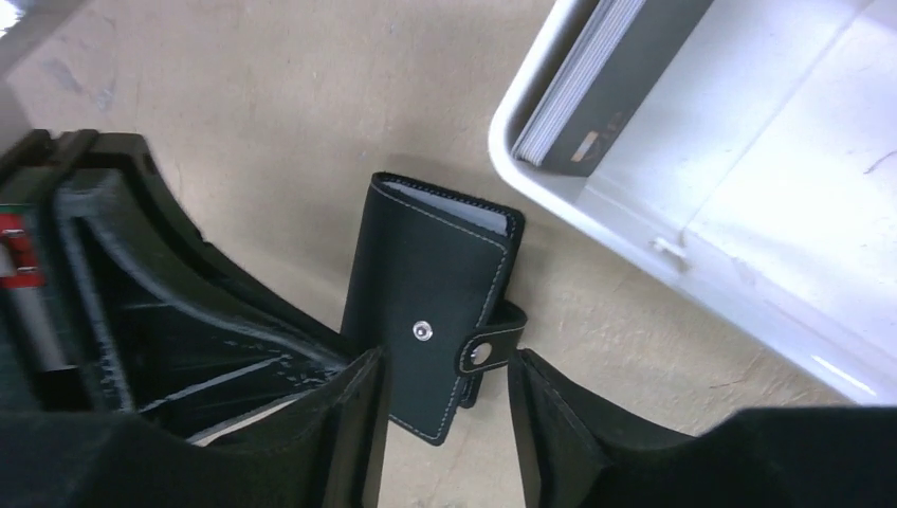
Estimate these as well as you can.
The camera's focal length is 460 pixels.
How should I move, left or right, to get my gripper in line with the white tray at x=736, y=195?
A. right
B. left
A
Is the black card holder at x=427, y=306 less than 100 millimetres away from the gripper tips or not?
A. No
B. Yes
B
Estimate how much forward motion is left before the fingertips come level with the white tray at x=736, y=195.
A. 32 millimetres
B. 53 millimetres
B
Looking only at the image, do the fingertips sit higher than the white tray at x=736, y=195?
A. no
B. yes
A
